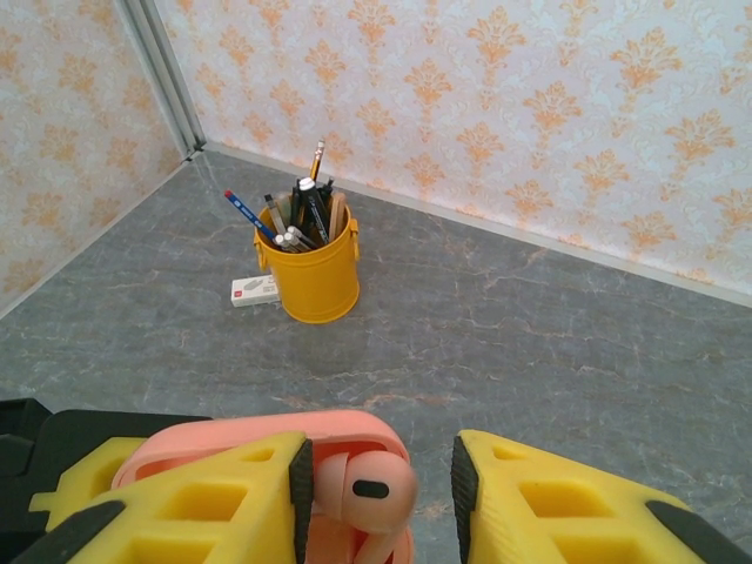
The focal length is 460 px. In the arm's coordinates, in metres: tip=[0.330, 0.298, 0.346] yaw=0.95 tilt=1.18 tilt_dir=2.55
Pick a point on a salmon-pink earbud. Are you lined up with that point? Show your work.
Salmon-pink earbud: pixel (367, 492)
Spot straight below the gripper: (383, 458)
Offset right in the picture: about -0.004 m
Offset up in the picture: about -0.007 m
Picture right, in the arm's axes = (cos(yaw), sin(yaw)) = (cos(0.95), sin(0.95)) = (0.582, 0.813)
Picture up, in the arm's axes = (-sin(yaw), cos(yaw)) = (-0.813, 0.582)
Move = offset right * picture right + offset up * picture up = -0.004 * (0.582, 0.813) + (-0.007) * (-0.813, 0.582) = (0.003, -0.007) m
Target = tip + move = (0.330, 0.298) + (0.003, -0.007) = (0.333, 0.291) m
Distance to move = sqrt(0.003^2 + (-0.007)^2) = 0.008 m
Lined up (within 0.02 m)? 0.008 < 0.02, so yes
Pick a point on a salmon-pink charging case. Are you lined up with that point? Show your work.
Salmon-pink charging case: pixel (348, 431)
Spot straight below the gripper: (383, 458)
Offset right in the picture: about -0.007 m
Offset up in the picture: about 0.005 m
Picture right, in the arm's axes = (cos(yaw), sin(yaw)) = (cos(0.95), sin(0.95)) = (0.582, 0.813)
Picture up, in the arm's axes = (-sin(yaw), cos(yaw)) = (-0.813, 0.582)
Move = offset right * picture right + offset up * picture up = -0.007 * (0.582, 0.813) + 0.005 * (-0.813, 0.582) = (-0.008, -0.003) m
Target = tip + move = (0.330, 0.298) + (-0.008, -0.003) = (0.322, 0.295) m
Distance to move = sqrt((-0.008)^2 + (-0.003)^2) = 0.009 m
Lined up (within 0.02 m)? 0.009 < 0.02, so yes
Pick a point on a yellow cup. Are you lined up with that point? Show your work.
Yellow cup: pixel (317, 281)
Spot straight below the gripper: (383, 458)
Offset right in the picture: about -0.082 m
Offset up in the picture: about 0.271 m
Picture right, in the arm's axes = (cos(yaw), sin(yaw)) = (cos(0.95), sin(0.95)) = (0.582, 0.813)
Picture up, in the arm's axes = (-sin(yaw), cos(yaw)) = (-0.813, 0.582)
Move = offset right * picture right + offset up * picture up = -0.082 * (0.582, 0.813) + 0.271 * (-0.813, 0.582) = (-0.268, 0.091) m
Target = tip + move = (0.330, 0.298) + (-0.268, 0.091) = (0.062, 0.389) m
Distance to move = sqrt((-0.268)^2 + 0.091^2) = 0.283 m
Lined up (within 0.02 m)? 0.283 >= 0.02, so no
